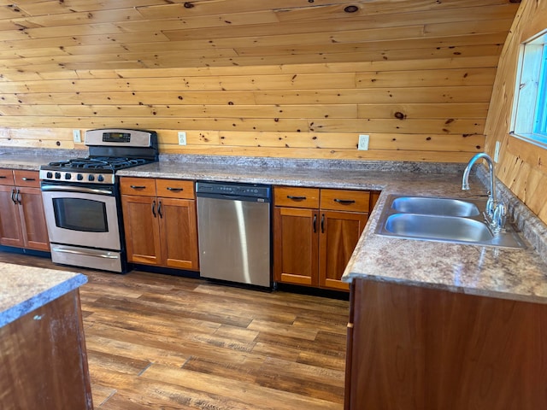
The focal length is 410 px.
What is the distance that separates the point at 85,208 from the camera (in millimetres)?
3494

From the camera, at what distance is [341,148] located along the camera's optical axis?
3.31 metres

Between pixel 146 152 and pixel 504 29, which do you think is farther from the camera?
pixel 146 152

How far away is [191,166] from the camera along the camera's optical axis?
360cm

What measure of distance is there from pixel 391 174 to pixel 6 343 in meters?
2.71

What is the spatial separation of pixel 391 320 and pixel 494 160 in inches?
67.2

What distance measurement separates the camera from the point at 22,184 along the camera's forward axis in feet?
12.3

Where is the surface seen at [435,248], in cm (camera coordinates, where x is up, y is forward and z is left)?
(-17, 156, -61)

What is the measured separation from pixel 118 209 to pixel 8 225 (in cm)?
136

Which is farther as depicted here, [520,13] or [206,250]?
[206,250]

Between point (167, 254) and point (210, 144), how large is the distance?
3.37 ft

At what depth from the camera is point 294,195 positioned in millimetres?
2963

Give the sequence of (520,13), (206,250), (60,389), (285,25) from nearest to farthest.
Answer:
(60,389)
(520,13)
(285,25)
(206,250)

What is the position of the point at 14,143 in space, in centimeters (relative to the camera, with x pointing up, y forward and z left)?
(66, 440, 276)

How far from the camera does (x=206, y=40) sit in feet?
9.55

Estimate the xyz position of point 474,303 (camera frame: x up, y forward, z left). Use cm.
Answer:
(-30, 124, -60)

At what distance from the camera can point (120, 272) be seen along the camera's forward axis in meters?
3.54

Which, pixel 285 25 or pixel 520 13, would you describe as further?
pixel 285 25

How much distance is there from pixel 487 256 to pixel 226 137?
2.54 metres

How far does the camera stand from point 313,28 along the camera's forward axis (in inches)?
104

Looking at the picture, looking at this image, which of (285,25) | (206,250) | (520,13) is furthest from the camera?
(206,250)

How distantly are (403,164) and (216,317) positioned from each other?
1800 millimetres

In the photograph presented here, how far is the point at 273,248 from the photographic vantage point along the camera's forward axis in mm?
3117
